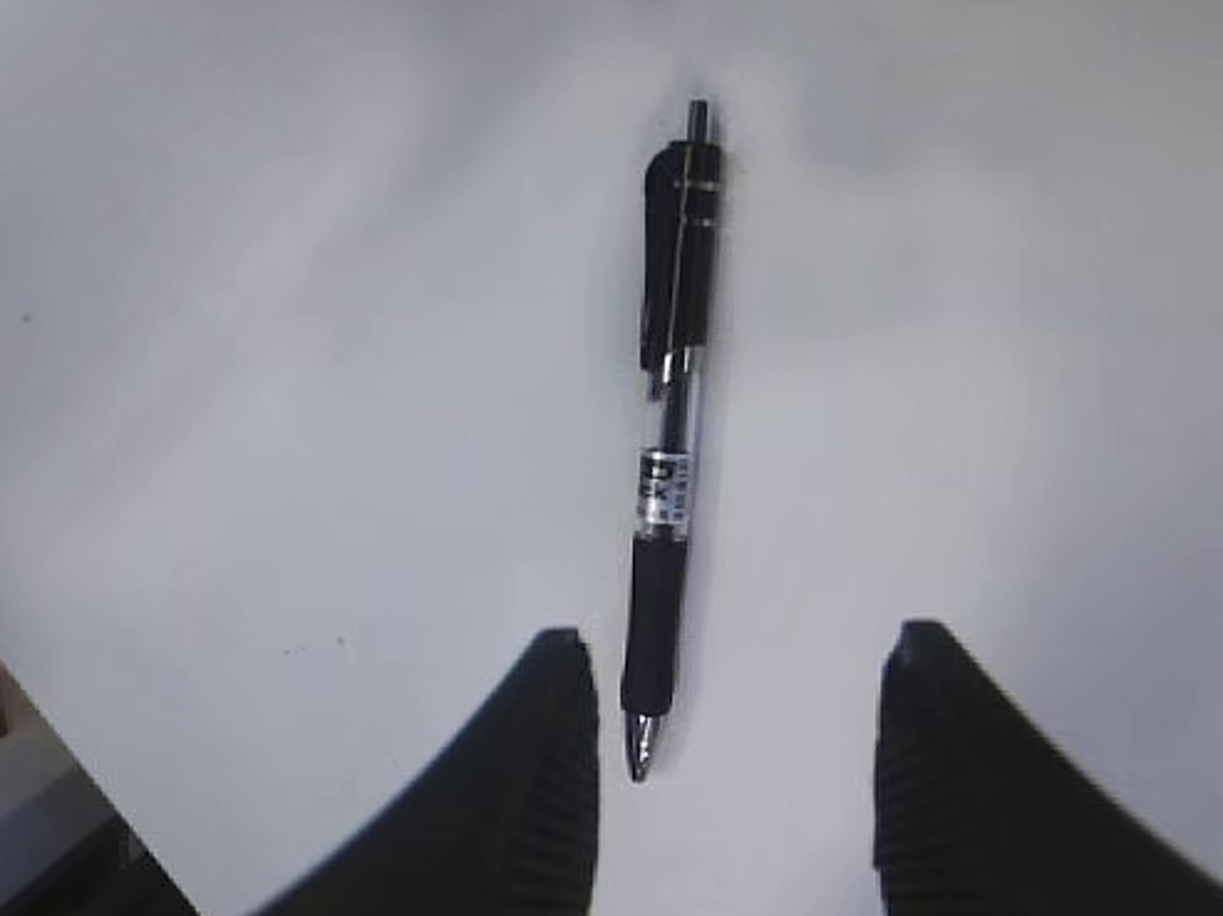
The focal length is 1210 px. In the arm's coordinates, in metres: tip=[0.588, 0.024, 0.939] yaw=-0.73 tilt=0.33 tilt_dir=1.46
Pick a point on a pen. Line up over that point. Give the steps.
Pen: at (688, 172)
Where the gripper would land: (844, 416)
Gap right in the image ≈ -0.034 m
Gap up in the image ≈ 0.051 m
Image right, in the arm's axes = (cos(yaw), sin(yaw)) = (cos(-0.73), sin(-0.73)) = (0.745, -0.667)
Image up, in the arm's axes = (-sin(yaw), cos(yaw)) = (0.667, 0.745)
Move = gap right * image right + gap up * image up = -0.034 * (0.745, -0.667) + 0.051 * (0.667, 0.745) = (0.009, 0.061) m
Target = tip + move = (0.588, 0.024) + (0.009, 0.061) = (0.597, 0.085) m
Length of the move = sqrt(0.009^2 + 0.061^2) = 0.062 m
Lined up before the move (within 0.02 m)? 0.062 >= 0.02, so no
